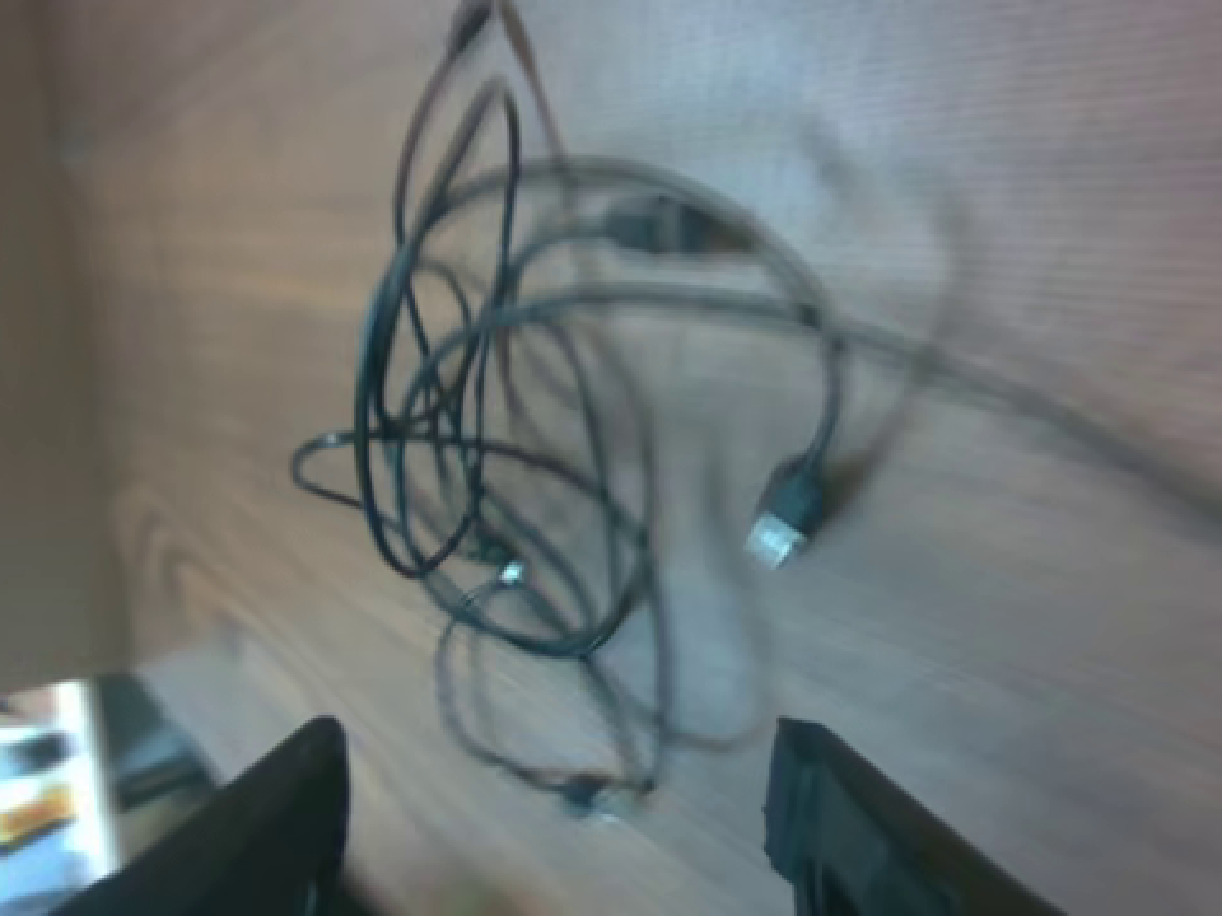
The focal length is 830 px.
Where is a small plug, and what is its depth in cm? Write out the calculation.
Location: (795, 494)
Endpoints: (761, 499), (818, 528)
Size in pixels = sqrt((818 - 761)^2 + (528 - 499)^2) = 64 px
Real size: about 1.7 cm
Depth = focal length * real size / size in pixels = 830 * 1.7 / 64 = 22.0 cm
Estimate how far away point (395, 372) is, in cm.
35.6
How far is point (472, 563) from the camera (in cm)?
33.9
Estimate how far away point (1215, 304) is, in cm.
14.6
